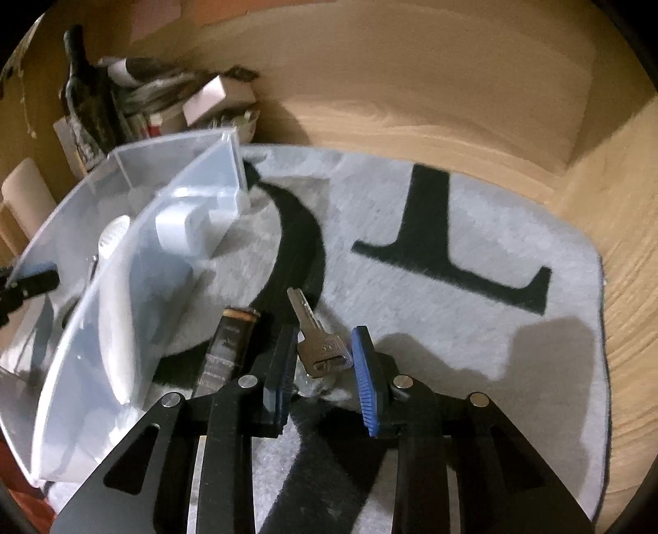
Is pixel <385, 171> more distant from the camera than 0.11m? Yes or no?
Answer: yes
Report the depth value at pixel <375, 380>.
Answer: 0.077m
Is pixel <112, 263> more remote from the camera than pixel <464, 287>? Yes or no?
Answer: no
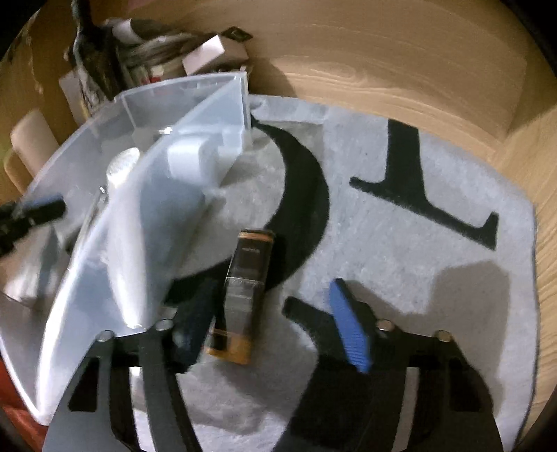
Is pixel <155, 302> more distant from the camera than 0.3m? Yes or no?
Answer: no
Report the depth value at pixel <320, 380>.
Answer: 0.091m
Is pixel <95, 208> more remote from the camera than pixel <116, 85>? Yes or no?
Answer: no
